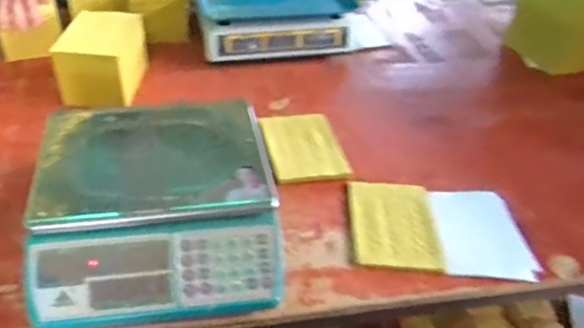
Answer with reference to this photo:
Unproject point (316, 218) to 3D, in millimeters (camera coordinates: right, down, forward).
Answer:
(34, 79, 727)

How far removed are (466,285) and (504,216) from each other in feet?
0.626

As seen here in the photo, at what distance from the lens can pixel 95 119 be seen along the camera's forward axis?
2.176ft

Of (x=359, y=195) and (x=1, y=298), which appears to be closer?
(x=1, y=298)

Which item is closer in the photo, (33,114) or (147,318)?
(147,318)

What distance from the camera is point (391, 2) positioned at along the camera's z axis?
134.9 cm

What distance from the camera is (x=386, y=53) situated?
44.76 inches

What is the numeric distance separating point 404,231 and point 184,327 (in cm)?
33.4

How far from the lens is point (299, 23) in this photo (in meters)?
0.989

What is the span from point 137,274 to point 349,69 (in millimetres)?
667

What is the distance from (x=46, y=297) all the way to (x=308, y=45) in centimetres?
70.0

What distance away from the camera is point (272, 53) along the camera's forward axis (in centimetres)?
100.7

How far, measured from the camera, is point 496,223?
32.31 inches

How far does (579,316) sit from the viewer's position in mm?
1044

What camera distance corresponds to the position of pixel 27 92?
0.858 m

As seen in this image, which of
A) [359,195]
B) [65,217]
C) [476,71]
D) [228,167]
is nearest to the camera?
[65,217]

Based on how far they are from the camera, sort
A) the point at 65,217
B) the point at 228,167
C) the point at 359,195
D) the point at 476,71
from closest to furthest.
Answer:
the point at 65,217 < the point at 228,167 < the point at 359,195 < the point at 476,71

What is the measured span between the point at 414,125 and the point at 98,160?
0.582m

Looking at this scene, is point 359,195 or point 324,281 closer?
point 324,281

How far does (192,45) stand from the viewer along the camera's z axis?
1061 mm

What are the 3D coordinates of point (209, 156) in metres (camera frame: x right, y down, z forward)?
(-0.108, -0.010, 0.638)

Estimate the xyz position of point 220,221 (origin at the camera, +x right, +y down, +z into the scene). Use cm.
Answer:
(-8.6, 6.9, 58.1)

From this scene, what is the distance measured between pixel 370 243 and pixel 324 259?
72mm
